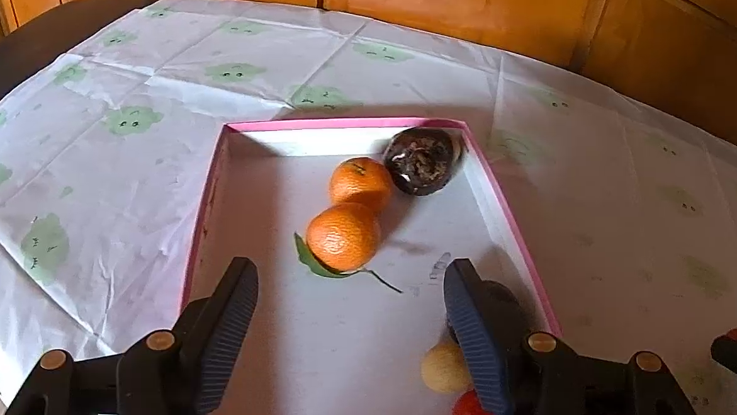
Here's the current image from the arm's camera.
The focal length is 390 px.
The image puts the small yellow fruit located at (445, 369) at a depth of 156 millimetres.
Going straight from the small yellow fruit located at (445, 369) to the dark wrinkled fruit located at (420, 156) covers 137 millimetres.
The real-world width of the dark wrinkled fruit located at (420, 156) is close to 48 millimetres.
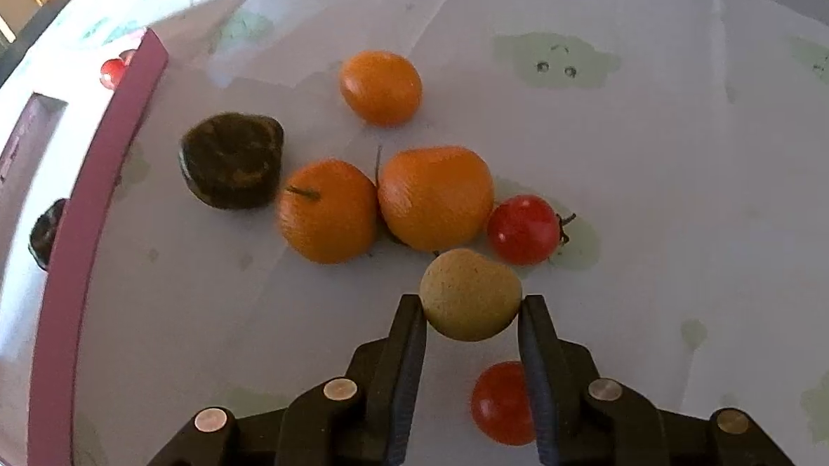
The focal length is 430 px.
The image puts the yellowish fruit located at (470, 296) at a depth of 104 millimetres.
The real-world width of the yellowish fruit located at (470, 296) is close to 26 millimetres.
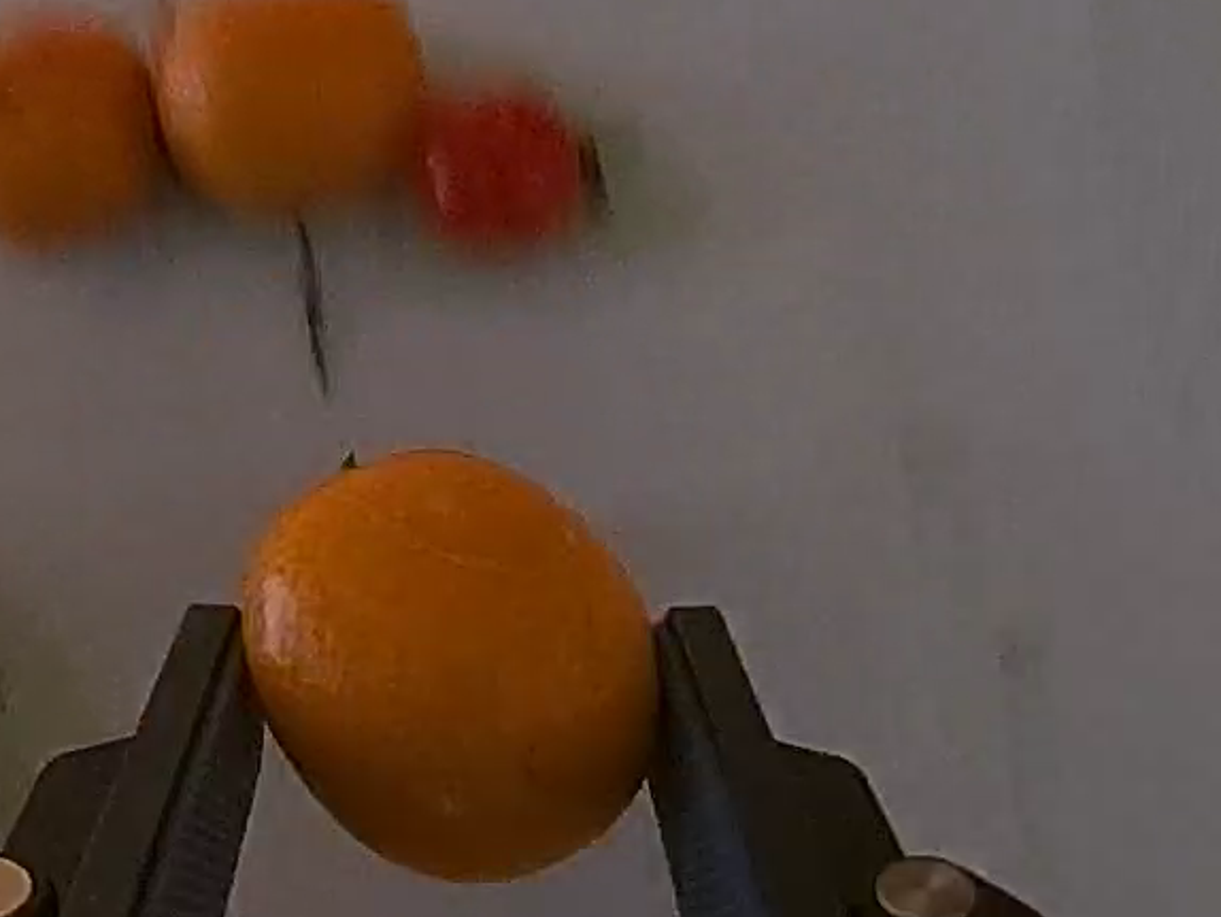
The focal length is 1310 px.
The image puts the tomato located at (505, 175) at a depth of 187 millimetres.
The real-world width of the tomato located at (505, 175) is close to 25 millimetres.
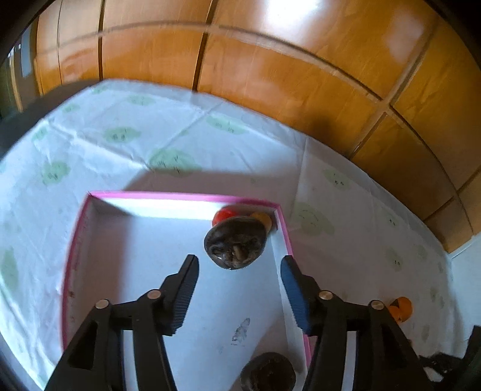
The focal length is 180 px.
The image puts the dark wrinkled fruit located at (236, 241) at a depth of 130 millimetres.
